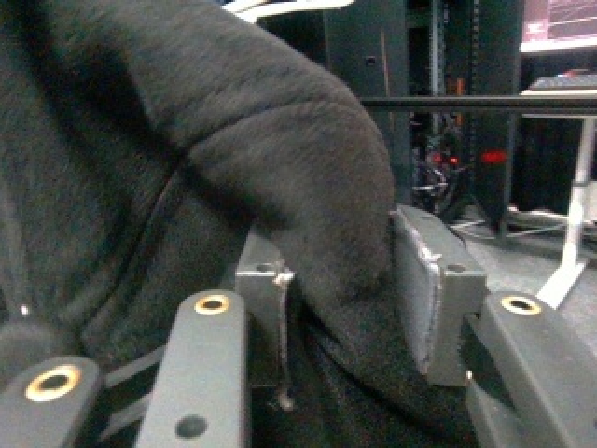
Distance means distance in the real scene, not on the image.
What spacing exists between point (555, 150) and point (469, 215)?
460 millimetres

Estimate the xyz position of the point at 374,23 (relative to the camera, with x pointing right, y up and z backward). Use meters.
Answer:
(0.275, 0.728, -1.461)

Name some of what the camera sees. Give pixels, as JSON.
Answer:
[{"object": "black jacket", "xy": [138, 159]}]

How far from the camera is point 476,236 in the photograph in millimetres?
1855

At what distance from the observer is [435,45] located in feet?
5.98

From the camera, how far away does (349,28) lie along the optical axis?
4.838ft

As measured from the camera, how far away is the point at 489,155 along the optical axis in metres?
1.70

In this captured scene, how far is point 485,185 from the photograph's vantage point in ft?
5.86

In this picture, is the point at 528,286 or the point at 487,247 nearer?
the point at 528,286

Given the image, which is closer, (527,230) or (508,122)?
(508,122)

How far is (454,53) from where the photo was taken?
1806 mm

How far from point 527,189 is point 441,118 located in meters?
0.55

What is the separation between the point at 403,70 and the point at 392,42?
0.11 m

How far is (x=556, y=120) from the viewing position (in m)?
1.73

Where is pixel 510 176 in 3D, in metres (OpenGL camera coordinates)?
(0.822, 0.185, -1.560)

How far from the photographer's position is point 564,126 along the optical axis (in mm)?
1712

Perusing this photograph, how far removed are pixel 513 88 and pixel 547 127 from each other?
0.54m
